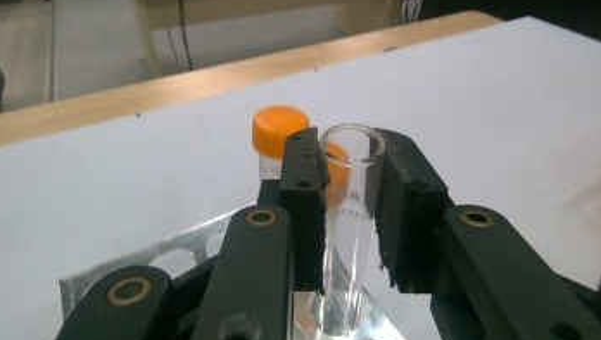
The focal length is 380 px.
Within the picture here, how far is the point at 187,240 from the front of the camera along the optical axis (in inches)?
9.45

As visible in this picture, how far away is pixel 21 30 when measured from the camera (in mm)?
2331

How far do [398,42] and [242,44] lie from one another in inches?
64.89

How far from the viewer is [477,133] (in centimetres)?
34.5

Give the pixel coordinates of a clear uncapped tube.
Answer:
(346, 245)

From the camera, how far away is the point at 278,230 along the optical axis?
2.78 inches

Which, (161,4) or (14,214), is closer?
(14,214)

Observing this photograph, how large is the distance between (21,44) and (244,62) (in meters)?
2.35

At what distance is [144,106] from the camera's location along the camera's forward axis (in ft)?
1.35

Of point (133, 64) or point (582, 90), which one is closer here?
point (582, 90)

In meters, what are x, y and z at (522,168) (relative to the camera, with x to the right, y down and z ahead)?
(0.186, -0.002, 0.309)

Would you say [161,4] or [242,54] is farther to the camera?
[242,54]

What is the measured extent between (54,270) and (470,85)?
0.42 m

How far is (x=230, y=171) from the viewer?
0.995ft

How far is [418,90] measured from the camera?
0.41m

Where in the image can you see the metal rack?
[161,252]

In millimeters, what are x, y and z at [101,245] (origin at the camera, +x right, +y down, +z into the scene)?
(-130, 49, 247)

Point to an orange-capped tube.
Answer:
(278,132)

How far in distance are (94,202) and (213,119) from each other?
0.13 metres

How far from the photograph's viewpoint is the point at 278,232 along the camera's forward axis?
0.07 m
